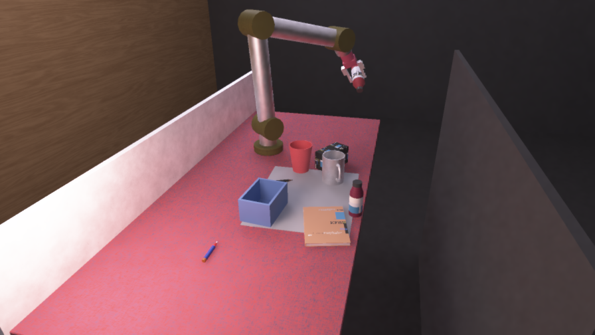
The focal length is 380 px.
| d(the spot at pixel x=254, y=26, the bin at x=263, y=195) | 0.62 m |
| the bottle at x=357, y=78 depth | 1.82 m |
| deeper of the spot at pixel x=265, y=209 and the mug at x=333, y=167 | The mug at x=333, y=167 |
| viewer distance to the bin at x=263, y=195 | 1.30 m |
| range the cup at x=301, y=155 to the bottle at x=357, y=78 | 0.61 m |
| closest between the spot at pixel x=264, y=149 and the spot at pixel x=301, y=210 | The spot at pixel x=301, y=210 |
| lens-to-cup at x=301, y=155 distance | 1.43 m |
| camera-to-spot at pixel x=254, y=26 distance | 1.37 m |
